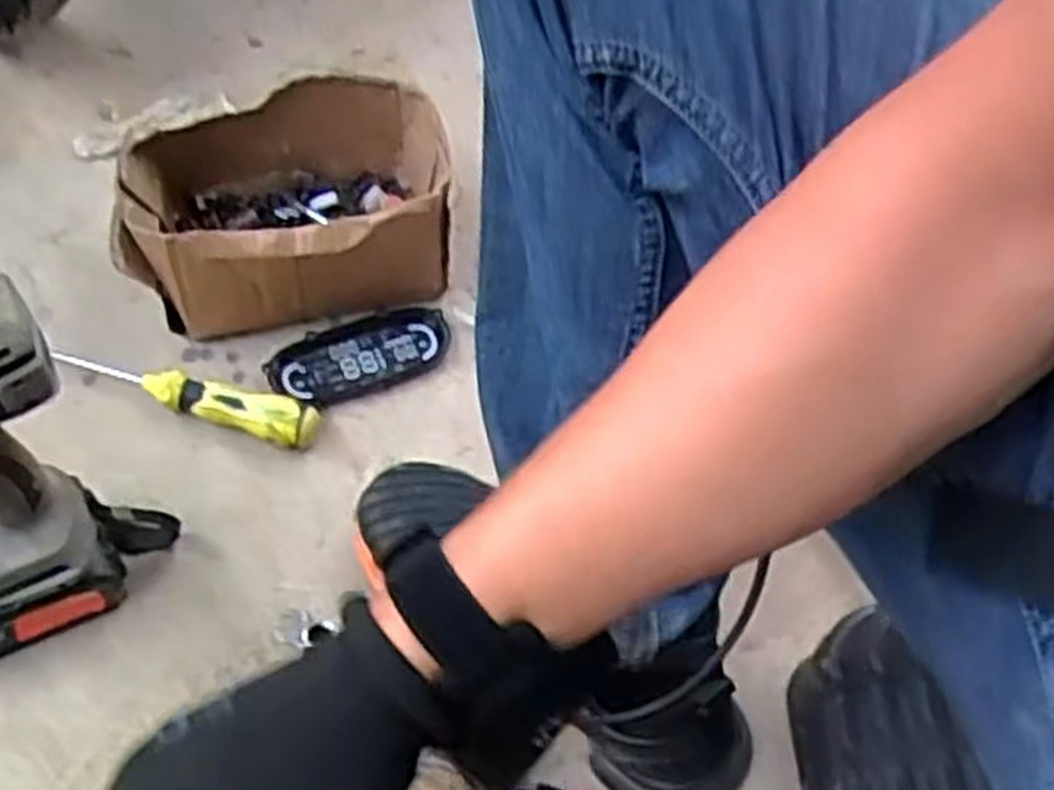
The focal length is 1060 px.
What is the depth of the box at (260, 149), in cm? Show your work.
Opposite edges: (110, 219), (451, 219)
Actual span: about 24.1 cm
Apparent span = 451 - 110 = 341 px
Distance = focal length * actual span / apparent span = 1060 * 24.1 / 341 = 74.9 cm
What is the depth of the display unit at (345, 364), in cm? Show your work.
Opposite edges: (268, 383), (450, 329)
Actual span: about 13.4 cm
Apparent span = sqrt((450 - 268)^2 + (383 - 329)^2) = 190 px
Distance = focal length * actual span / apparent span = 1060 * 13.4 / 190 = 74.8 cm
